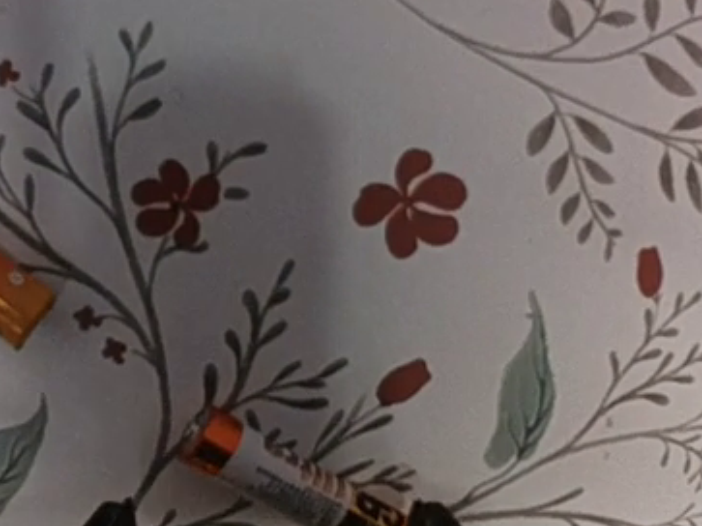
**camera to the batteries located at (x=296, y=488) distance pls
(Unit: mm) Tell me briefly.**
Approximately 100 millimeters.

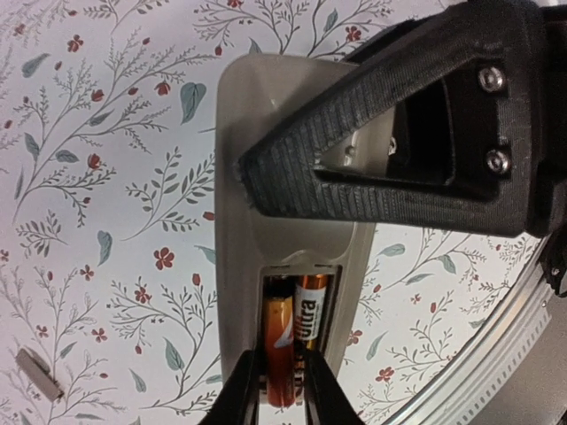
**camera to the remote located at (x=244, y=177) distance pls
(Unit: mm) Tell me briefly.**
Approximately 66 millimeters.

